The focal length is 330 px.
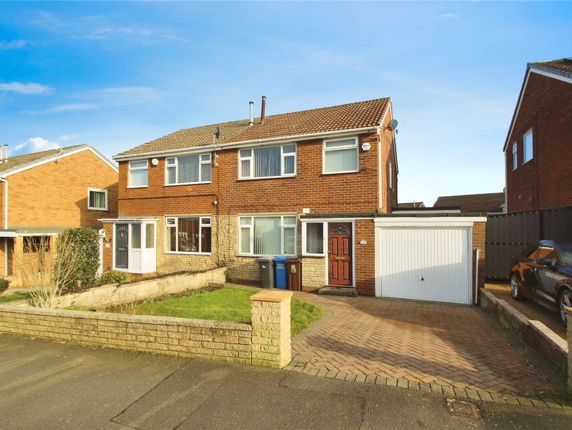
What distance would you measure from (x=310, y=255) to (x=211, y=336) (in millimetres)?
6488

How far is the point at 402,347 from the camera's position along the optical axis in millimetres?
5262

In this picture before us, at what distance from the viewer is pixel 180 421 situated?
11.3 feet

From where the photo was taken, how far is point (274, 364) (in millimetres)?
4496

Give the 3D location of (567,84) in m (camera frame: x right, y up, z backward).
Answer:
(9.70, 4.50, -10.95)

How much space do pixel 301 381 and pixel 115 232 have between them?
44.8ft

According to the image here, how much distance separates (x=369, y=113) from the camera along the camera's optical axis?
40.3 ft

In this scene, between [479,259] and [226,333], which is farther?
[479,259]

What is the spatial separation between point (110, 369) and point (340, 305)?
551 cm

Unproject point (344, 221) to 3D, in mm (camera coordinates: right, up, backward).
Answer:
(1895, -203, -10504)

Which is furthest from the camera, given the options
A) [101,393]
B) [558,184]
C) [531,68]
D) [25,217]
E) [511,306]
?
[25,217]

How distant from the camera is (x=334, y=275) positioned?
1065 cm

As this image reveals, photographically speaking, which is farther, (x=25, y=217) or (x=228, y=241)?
(x=25, y=217)

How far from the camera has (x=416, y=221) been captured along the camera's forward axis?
30.7 ft

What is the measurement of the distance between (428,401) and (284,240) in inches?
347

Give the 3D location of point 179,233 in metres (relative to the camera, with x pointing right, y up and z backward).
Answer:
(-4.61, -0.82, -14.40)

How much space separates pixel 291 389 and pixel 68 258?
8192mm

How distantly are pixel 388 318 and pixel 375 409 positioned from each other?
3.95 metres

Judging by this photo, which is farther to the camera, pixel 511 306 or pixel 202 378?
pixel 511 306

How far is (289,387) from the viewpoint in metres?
4.01

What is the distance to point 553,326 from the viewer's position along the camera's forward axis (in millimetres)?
5984

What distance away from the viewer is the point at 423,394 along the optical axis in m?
3.76

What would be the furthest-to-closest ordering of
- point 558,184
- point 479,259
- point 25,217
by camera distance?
1. point 25,217
2. point 558,184
3. point 479,259
